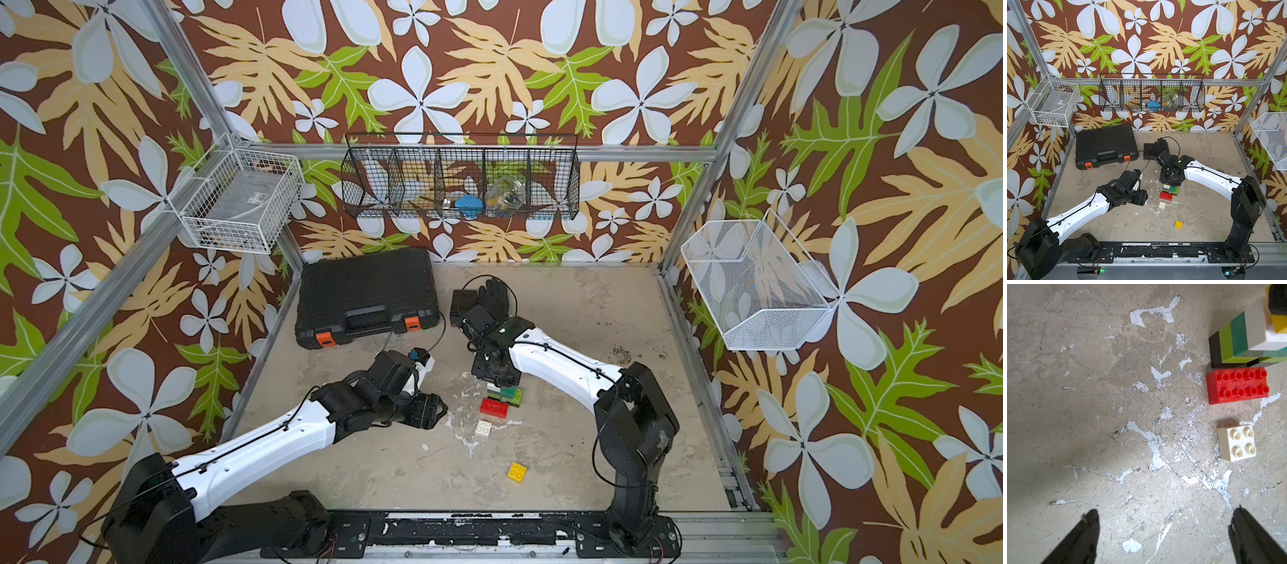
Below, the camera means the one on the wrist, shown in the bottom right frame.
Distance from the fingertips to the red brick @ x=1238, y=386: fifteen centimetres.
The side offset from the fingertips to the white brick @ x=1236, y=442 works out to seven centimetres to the right.
